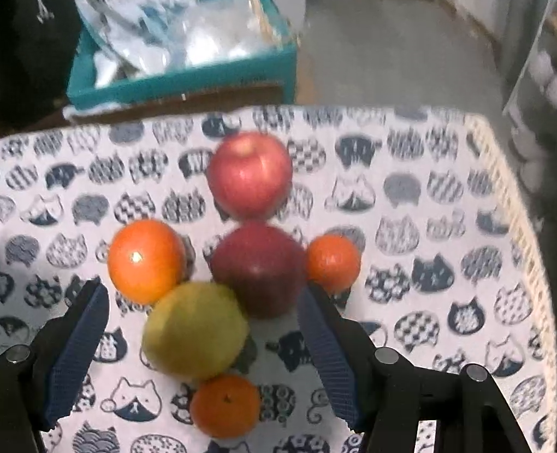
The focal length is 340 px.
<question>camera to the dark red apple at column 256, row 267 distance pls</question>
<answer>21.9 cm</answer>
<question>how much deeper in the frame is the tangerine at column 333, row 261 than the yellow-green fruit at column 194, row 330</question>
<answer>5.0 cm</answer>
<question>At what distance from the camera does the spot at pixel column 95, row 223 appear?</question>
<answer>28.7 cm</answer>
